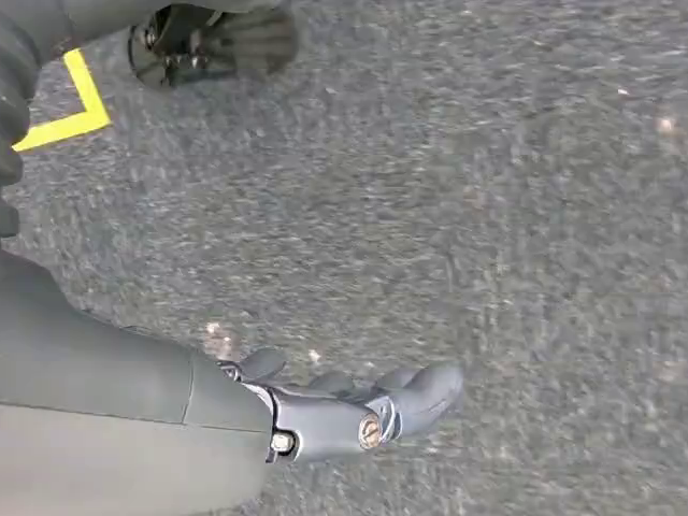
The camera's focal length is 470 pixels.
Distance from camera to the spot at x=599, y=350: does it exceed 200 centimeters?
nope
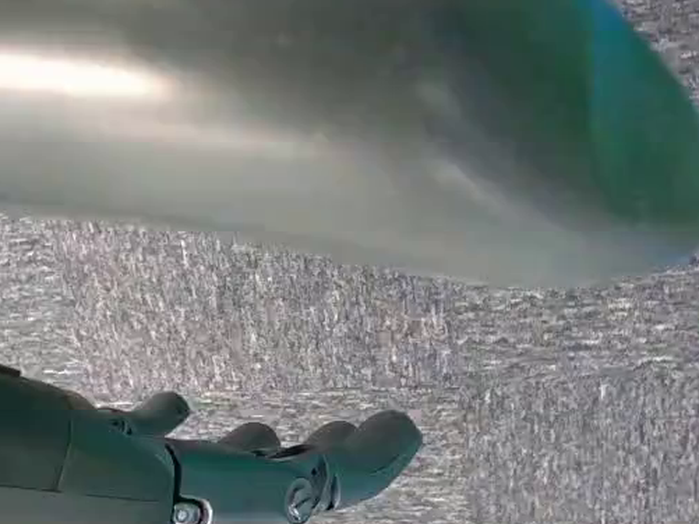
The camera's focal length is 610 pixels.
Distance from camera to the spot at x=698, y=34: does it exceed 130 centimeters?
nope
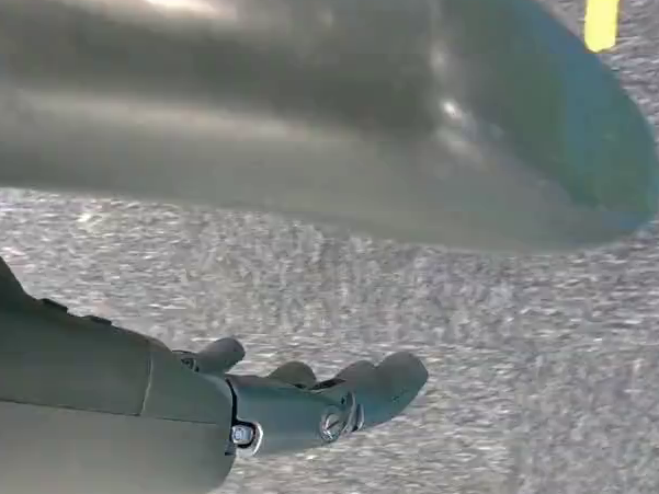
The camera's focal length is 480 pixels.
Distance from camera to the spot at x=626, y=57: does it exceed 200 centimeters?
nope
